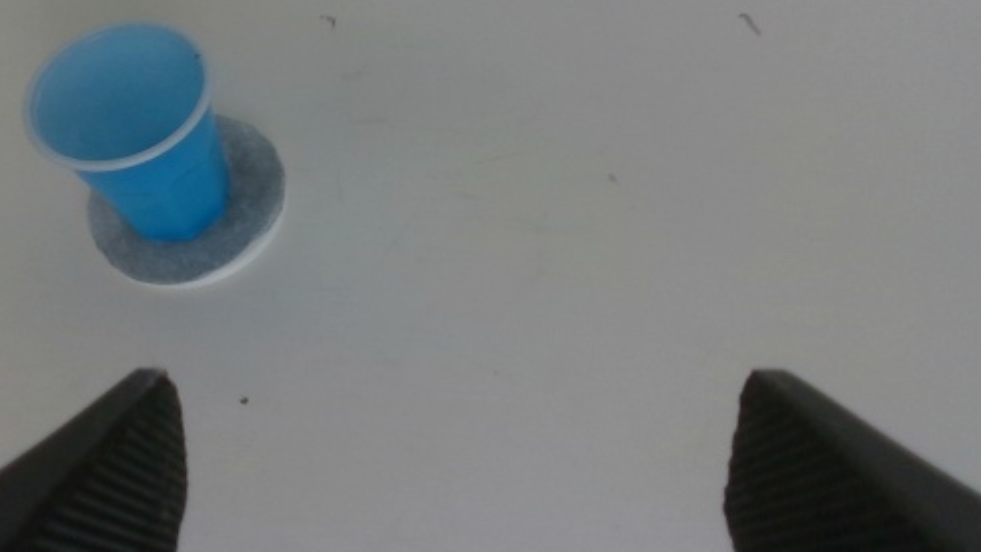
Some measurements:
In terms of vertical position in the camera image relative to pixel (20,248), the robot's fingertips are further down.
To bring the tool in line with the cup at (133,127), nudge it left.
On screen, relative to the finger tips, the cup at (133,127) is higher.
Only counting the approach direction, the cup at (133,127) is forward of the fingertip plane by 250 mm.
